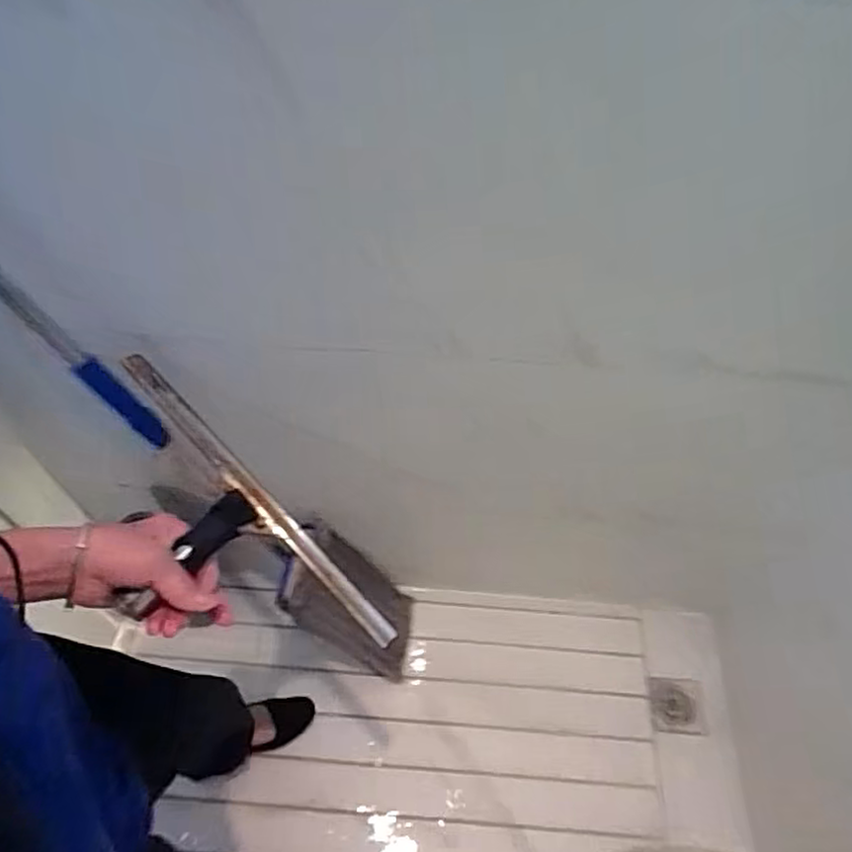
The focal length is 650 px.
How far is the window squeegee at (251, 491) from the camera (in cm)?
51.8
